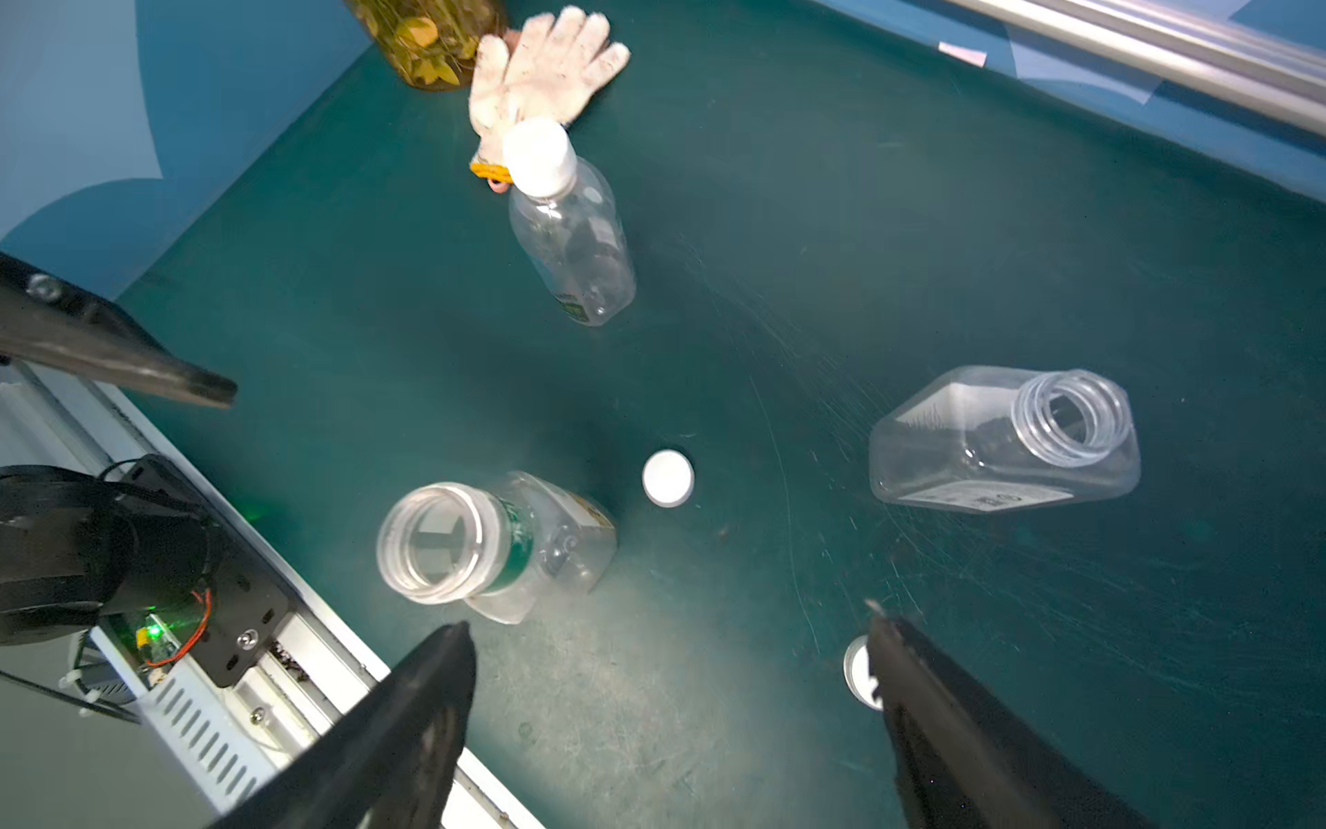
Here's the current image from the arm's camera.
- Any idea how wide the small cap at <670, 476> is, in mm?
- 40 millimeters.
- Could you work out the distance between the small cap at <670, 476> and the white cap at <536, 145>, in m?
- 0.230 meters.
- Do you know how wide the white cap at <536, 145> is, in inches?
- 1.5 inches.
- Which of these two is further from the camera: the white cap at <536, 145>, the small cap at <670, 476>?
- The small cap.
